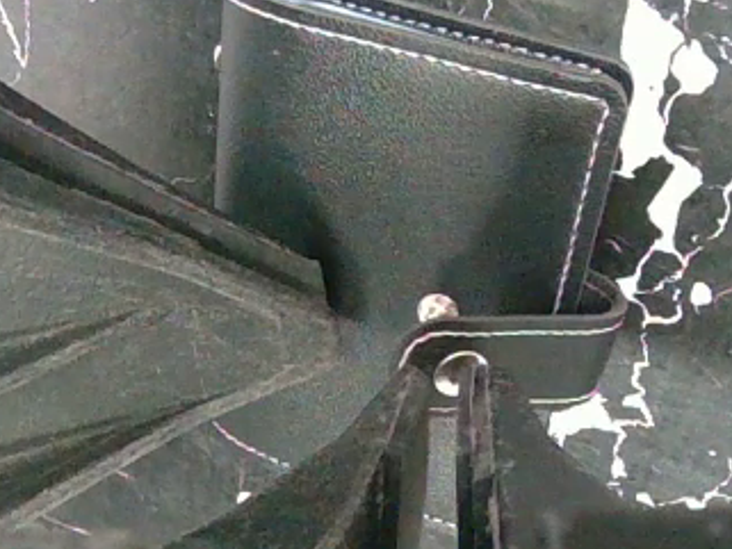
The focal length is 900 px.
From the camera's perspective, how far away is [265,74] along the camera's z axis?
162mm

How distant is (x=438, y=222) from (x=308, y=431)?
67 millimetres

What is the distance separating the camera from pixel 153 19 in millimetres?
187

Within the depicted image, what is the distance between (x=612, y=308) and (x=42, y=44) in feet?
0.437

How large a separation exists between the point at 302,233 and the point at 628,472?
0.286ft

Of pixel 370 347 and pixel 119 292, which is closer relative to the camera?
pixel 119 292

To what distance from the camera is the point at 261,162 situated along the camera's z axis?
0.172 meters

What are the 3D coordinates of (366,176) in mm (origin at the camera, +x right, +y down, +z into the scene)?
(0, -17, 162)

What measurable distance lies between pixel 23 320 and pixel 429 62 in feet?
0.241

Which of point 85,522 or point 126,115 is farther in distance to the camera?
point 85,522

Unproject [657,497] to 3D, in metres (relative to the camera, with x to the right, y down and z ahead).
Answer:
(0.064, 0.049, 0.190)

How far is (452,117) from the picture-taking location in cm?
14.9

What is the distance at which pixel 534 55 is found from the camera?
0.148 m

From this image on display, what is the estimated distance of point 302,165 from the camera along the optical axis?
167mm

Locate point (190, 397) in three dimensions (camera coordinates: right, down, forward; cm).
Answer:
(-3.0, 2.1, 15.9)

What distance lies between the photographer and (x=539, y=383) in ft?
0.520

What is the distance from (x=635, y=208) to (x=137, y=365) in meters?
0.091

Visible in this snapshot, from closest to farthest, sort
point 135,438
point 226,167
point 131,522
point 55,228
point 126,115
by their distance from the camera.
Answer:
point 55,228, point 135,438, point 226,167, point 126,115, point 131,522

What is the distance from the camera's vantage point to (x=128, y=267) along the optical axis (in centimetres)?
14.2

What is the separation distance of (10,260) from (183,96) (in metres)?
0.070

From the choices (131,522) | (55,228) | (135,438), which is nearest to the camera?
(55,228)

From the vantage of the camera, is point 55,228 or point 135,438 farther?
point 135,438

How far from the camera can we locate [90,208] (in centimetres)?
13.9
